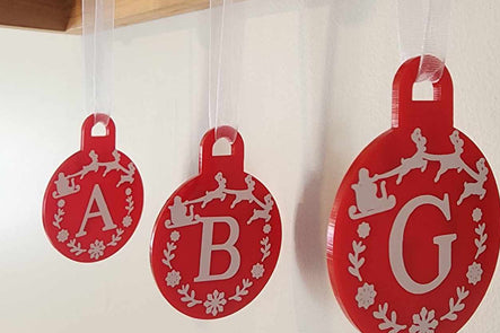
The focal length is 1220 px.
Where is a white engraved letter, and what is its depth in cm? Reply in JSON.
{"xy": [437, 241], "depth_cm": 38.5}
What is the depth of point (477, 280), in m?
0.392
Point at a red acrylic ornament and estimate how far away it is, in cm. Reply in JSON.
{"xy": [415, 225], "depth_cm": 38.4}
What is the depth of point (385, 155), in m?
0.380
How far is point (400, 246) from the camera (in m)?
0.384
